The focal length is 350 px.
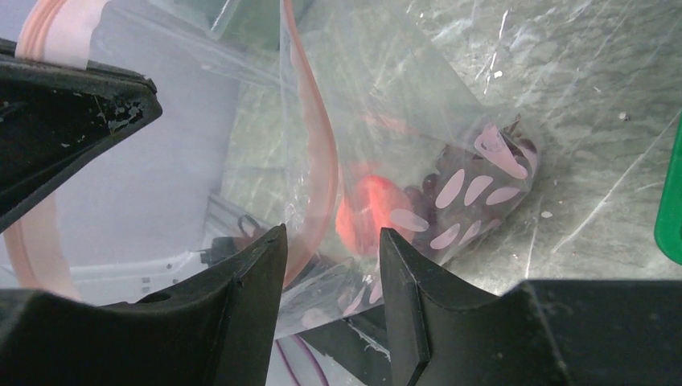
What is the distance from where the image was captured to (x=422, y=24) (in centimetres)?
40.5

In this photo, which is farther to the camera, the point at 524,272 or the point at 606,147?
the point at 524,272

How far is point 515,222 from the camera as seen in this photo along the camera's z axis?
0.32 meters

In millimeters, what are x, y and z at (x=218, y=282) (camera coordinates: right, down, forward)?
(-31, 22, 84)

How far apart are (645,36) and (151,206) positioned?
73.4cm

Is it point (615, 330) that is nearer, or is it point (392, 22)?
point (615, 330)

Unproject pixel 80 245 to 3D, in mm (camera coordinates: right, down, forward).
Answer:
(-460, 93, 594)

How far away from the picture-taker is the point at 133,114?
0.391 ft

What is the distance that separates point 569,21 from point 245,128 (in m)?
0.53

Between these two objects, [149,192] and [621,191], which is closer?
[621,191]

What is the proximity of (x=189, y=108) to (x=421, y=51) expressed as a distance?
468 mm

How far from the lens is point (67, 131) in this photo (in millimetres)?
108

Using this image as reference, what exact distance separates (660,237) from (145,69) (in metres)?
0.70

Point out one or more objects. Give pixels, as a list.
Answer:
- pink-red peach (365,212)

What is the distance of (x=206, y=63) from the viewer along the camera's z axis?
66.1 centimetres

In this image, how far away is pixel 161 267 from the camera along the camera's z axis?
38.0 cm

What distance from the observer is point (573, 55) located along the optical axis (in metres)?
0.30

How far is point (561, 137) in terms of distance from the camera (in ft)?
0.98
